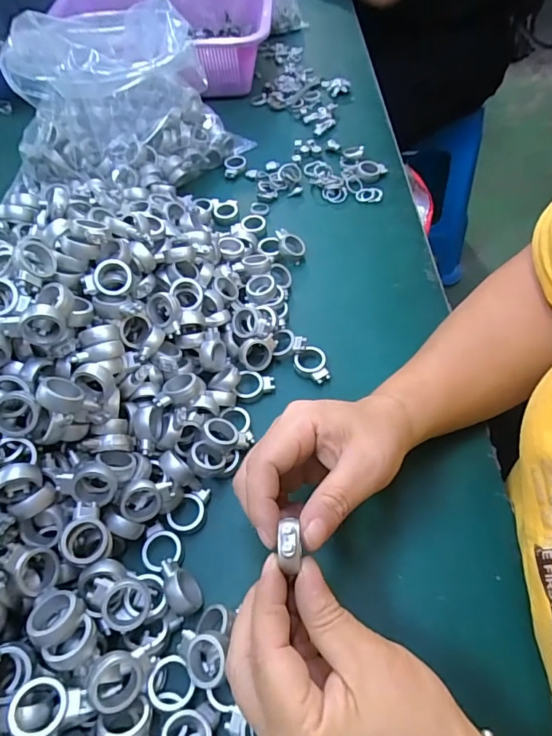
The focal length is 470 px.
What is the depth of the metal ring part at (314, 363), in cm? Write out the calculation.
Edges: (316, 346), (316, 384)
True size ≈ 3.0 cm
Apparent size = 384 − 346 = 38 px
Distance = focal length × true size / apparent size = 470 × 3.0 / 38 = 37.1 cm
